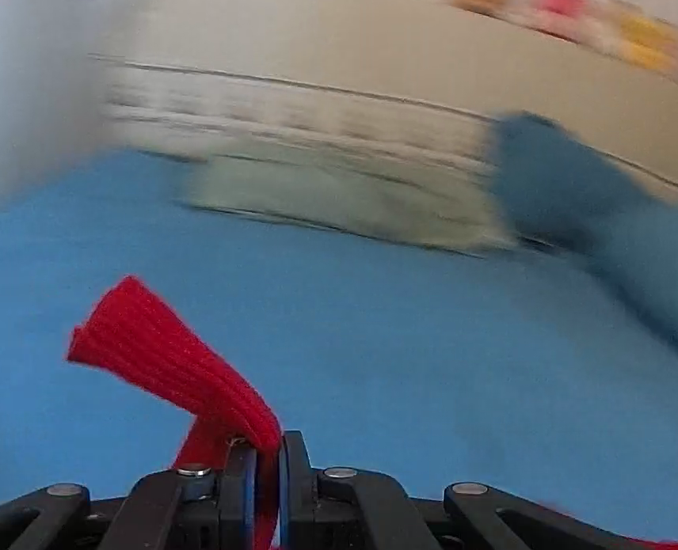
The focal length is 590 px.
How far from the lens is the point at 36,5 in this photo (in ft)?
3.646

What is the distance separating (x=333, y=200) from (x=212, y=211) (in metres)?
0.238

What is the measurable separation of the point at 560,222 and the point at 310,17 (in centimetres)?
81.5

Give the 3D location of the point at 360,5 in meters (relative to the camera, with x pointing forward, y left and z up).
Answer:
(1.430, -0.072, 0.710)

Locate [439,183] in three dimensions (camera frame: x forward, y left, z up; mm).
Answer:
(1229, -215, 196)

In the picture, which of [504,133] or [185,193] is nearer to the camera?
[185,193]

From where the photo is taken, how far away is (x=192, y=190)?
1.142 m

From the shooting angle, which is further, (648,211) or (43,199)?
(648,211)

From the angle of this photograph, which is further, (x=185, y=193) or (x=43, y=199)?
(x=185, y=193)

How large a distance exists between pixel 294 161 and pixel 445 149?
481 mm

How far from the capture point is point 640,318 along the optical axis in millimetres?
983

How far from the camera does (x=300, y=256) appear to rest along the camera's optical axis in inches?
37.22

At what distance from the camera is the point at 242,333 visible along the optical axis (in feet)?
2.076

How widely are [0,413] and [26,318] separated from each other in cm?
17.1

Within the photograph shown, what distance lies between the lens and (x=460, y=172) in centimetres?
147.8

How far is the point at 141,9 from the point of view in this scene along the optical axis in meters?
1.407

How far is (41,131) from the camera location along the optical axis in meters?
1.278

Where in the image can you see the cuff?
[170, 354]
